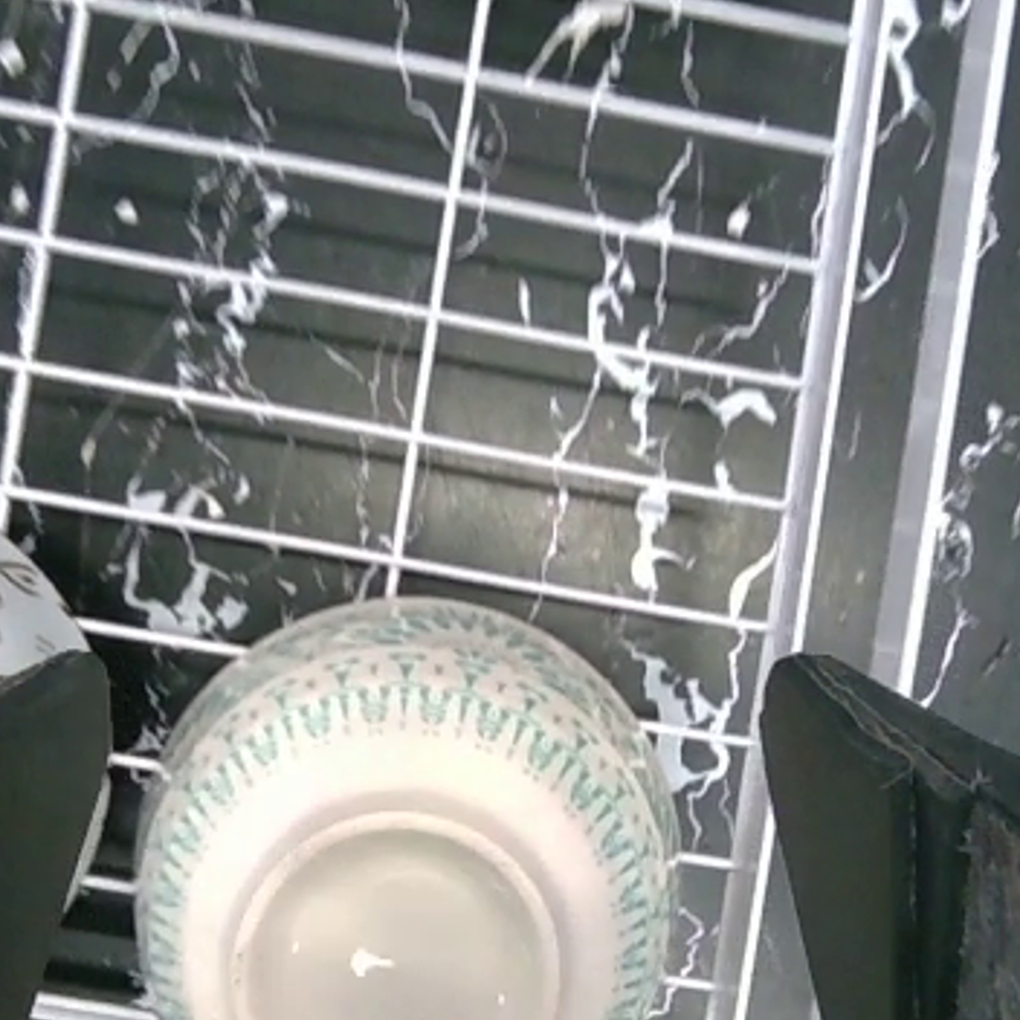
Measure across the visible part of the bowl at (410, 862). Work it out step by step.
Physical size ≈ 9.6 cm
Edges: (137, 891), (670, 891)
Size in pixels = 670 − 137 = 533 px
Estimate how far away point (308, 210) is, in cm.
28.7
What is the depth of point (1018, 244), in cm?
29.7
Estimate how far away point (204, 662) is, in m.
0.285
